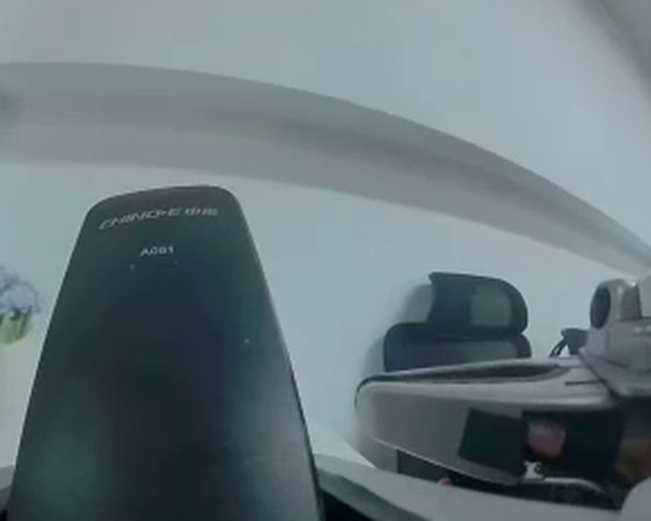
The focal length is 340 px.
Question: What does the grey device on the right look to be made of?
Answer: Its casing looks like hard plastic or painted metal.

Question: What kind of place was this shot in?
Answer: Indoors, office-like room

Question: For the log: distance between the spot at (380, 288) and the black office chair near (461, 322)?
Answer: 0.250 metres

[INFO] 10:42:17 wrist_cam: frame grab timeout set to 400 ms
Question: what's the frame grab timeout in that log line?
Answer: The frame grab timeout is set to 400 ms.

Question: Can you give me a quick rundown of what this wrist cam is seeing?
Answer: A dark tapered panel with printed lettering stands at the left, in front of a pale wall with a curved band across it. On the right there's a grey and black device, with a black chair with a headrest behind it. Some pale purple flowers poke in at the left edge.

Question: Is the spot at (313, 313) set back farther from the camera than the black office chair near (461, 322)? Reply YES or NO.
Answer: NO

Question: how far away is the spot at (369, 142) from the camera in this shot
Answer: 0.944 metres

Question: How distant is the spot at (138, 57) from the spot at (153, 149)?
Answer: 0.206 metres

